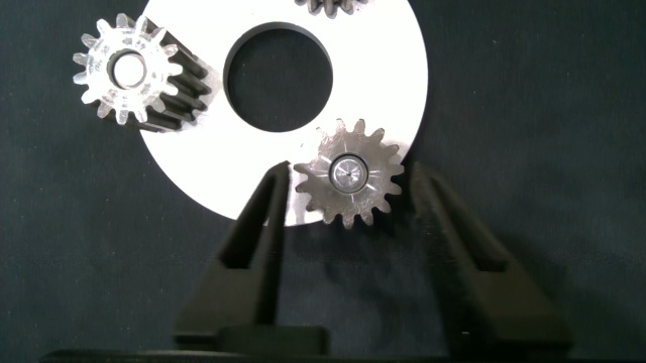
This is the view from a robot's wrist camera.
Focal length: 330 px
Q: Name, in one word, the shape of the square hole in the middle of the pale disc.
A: Round
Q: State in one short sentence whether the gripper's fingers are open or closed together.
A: The gripper's fingers are open, with a gap between them.
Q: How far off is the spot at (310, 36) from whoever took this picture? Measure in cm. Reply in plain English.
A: Looks like 15.5 cm.
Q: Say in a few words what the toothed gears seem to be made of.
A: Shiny silver metal
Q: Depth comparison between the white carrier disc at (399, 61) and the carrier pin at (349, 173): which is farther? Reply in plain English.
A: The white carrier disc, by depth.
